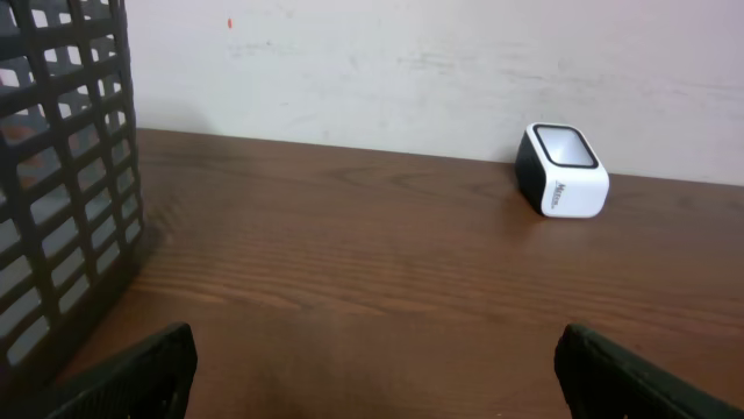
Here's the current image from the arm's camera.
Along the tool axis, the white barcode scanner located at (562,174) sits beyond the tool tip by 37 centimeters.
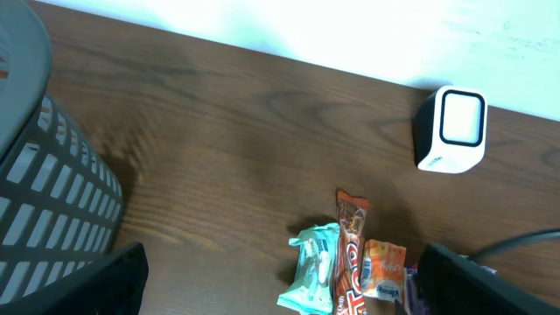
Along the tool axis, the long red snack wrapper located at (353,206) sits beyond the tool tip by 29 centimeters.
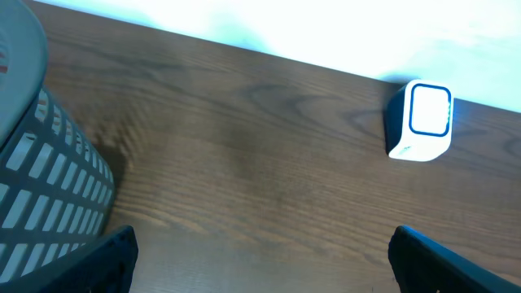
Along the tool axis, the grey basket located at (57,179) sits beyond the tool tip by 12 centimeters.
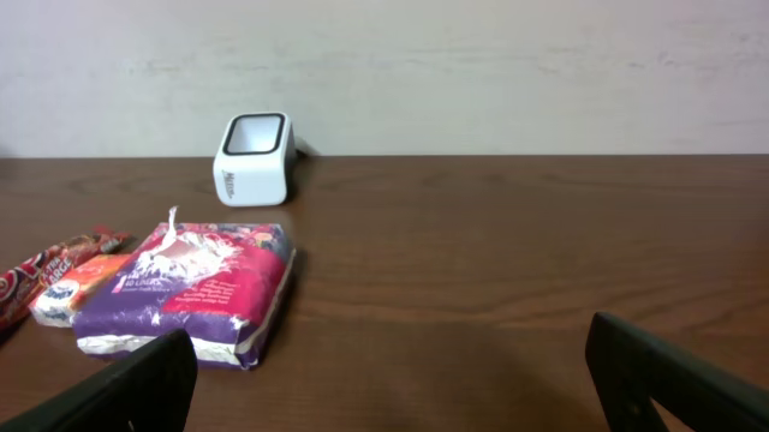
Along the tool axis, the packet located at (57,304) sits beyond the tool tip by 18 centimeters.
